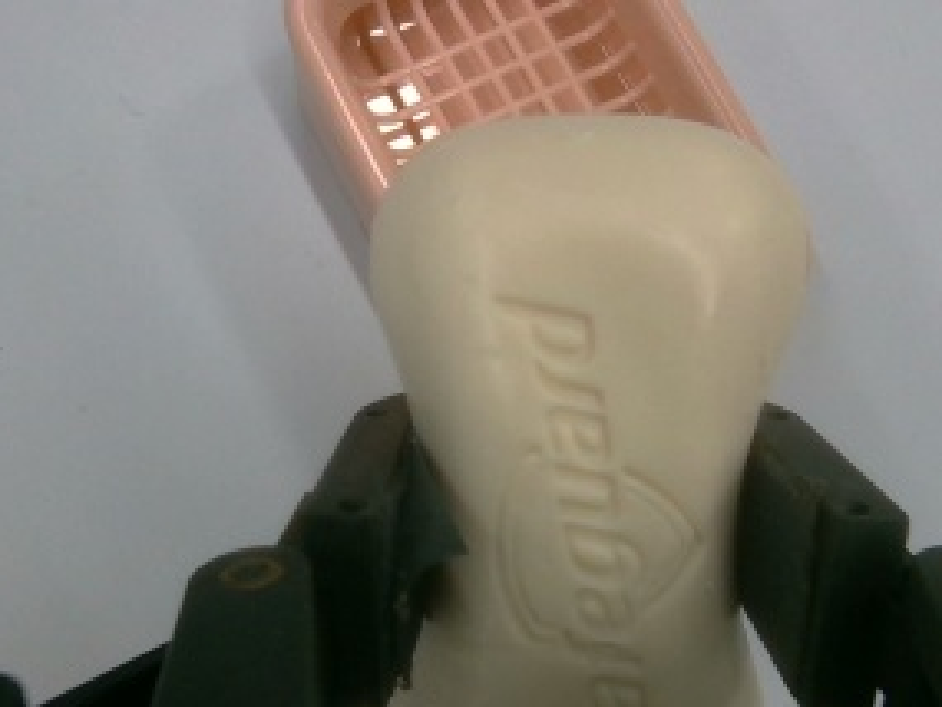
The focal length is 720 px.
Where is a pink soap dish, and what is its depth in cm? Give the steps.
Pixel: (530, 64)
Edge pixels: (315, 113), (698, 38)
Apparent size = √((698 - 315)² + (113 - 38)²) = 390 px
Physical size ≈ 9.3 cm
Distance from the camera = focal length · physical size / apparent size = 720 · 9.3 / 390 = 17.2 cm
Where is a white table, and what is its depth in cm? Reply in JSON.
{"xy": [1, 249], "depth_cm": 17.0}
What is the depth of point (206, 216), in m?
0.176
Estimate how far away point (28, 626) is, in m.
0.161
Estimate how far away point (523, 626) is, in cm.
8.2
